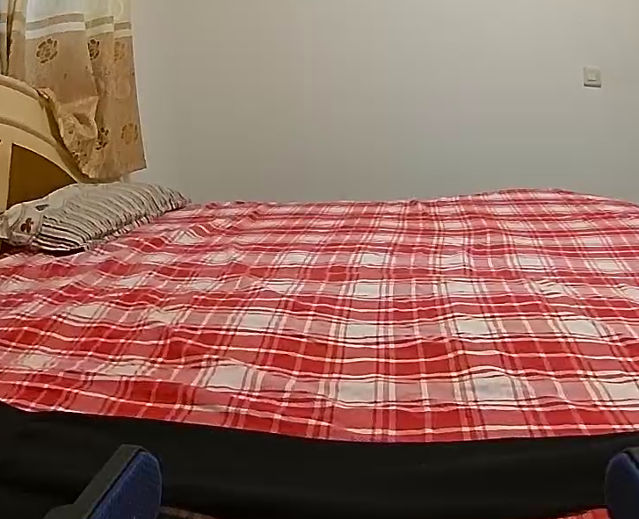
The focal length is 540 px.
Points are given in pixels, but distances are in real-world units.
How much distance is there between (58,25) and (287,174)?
1.22 meters

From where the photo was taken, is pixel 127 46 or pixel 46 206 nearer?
pixel 46 206

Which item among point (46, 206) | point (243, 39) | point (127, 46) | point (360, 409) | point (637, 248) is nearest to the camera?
point (360, 409)

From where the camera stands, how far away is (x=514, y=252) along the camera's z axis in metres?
1.03

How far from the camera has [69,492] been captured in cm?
39.4

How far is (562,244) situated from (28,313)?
1052mm

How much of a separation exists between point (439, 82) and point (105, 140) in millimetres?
1371

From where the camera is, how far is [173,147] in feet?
8.04

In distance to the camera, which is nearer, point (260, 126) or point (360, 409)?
point (360, 409)

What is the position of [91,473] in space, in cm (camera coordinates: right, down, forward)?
(-20.1, 18.0, 41.2)

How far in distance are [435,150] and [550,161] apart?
1.704 ft

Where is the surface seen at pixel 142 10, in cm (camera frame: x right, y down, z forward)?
(-86.3, -119.1, 229.2)

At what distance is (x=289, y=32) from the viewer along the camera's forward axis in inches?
87.87

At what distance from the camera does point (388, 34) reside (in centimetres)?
216.5

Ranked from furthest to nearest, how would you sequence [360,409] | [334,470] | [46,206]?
[46,206]
[360,409]
[334,470]

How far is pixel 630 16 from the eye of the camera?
195.7 centimetres

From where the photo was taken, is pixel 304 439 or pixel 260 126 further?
pixel 260 126

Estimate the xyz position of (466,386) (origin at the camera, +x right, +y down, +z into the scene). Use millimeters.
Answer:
(161, 141, 570)

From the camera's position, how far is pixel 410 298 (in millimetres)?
833

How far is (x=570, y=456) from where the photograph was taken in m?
0.40

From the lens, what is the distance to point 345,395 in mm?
574

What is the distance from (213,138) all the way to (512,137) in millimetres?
1339

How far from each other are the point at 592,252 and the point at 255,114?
1727 millimetres
